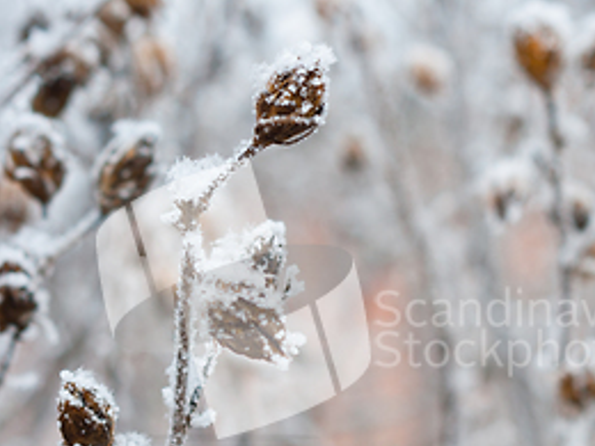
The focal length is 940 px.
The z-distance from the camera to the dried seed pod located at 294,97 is 17.6 cm.
